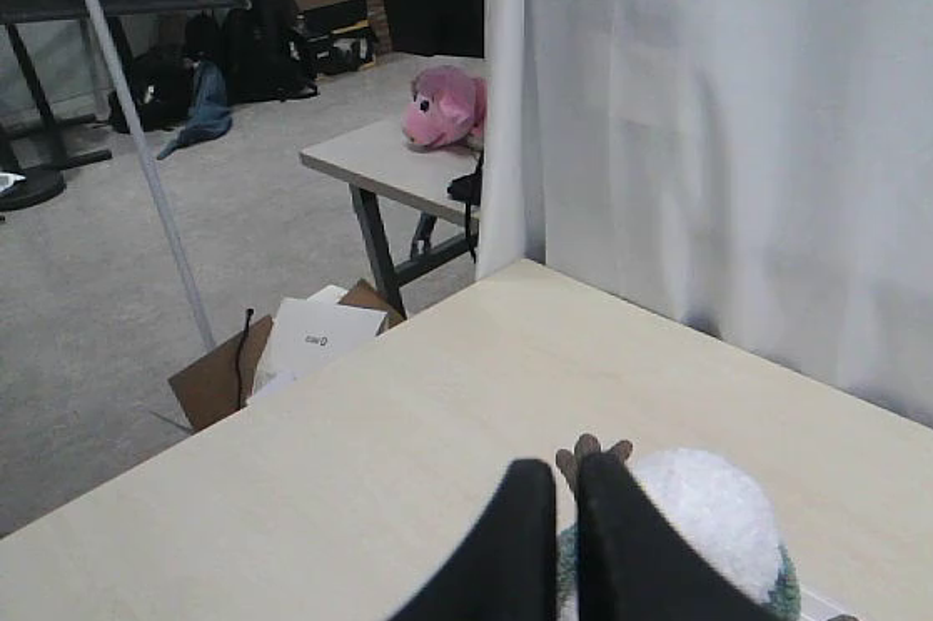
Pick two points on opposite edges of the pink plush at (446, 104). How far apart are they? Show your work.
Actual size ≈ 11.9 cm
Opposite edges: (439, 146), (454, 67)
Size in pixels = √((454 − 439)² + (146 − 67)²) = 80 px
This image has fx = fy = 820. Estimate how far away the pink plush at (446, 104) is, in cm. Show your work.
Depth = focal length × actual size ÷ size in pixels = 820 × 11.9 ÷ 80 = 122.0 cm
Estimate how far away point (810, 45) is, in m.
0.641
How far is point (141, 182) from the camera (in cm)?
308.4
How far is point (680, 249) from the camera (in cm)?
81.9
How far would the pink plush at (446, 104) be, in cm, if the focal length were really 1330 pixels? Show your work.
Depth = focal length × actual size ÷ size in pixels = 1330 × 11.9 ÷ 80 = 197.8 cm
